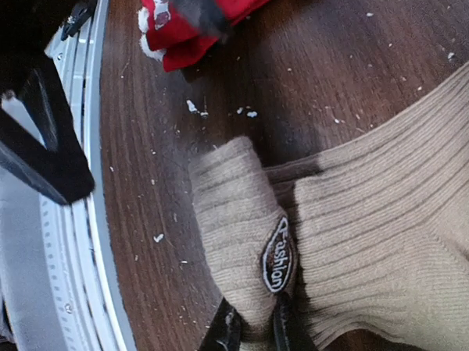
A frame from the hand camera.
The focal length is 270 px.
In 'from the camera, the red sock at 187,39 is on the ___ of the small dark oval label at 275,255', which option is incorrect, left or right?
Right.
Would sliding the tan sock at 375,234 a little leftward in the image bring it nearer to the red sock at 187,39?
Yes.
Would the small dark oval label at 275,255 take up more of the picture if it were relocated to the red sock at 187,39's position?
No.
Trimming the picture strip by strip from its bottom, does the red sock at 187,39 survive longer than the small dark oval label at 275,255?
Yes.
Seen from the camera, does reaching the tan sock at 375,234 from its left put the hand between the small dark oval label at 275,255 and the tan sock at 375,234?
Yes.
